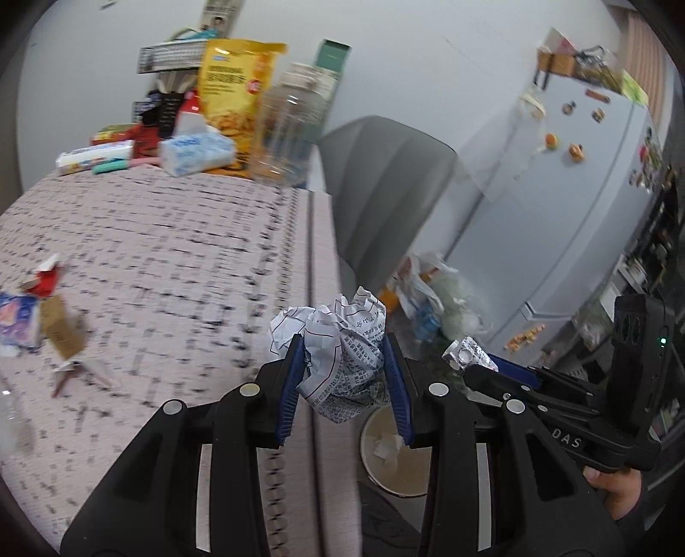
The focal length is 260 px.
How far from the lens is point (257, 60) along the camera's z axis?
0.43 metres

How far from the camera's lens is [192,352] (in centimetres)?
18.3

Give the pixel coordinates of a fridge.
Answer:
(578, 193)

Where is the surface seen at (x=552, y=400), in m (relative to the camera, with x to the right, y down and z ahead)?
(0.128, 0.076, 0.108)

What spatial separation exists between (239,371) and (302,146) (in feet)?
1.26

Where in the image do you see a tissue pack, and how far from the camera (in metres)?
(197, 149), 0.379 metres

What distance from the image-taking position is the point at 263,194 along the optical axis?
1.345 feet

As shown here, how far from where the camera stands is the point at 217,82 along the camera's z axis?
17.09 inches

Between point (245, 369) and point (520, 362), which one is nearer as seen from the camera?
point (245, 369)

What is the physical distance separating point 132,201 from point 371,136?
68.7 cm

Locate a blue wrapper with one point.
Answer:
(17, 317)

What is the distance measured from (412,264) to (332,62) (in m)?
0.83

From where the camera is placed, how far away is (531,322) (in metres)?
0.76

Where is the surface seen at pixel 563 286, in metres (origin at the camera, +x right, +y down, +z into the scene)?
(0.740, 0.041, 0.647)

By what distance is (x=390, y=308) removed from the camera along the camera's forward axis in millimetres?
1122

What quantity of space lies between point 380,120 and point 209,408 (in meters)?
0.88

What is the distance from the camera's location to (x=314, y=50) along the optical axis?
61.4cm

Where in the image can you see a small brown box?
(59, 330)

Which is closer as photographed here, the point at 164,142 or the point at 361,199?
the point at 164,142

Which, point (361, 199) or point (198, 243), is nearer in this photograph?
point (198, 243)

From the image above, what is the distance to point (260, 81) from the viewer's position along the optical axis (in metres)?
0.46

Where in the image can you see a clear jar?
(291, 129)

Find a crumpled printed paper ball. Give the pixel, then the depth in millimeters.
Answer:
[343, 342], 114 millimeters
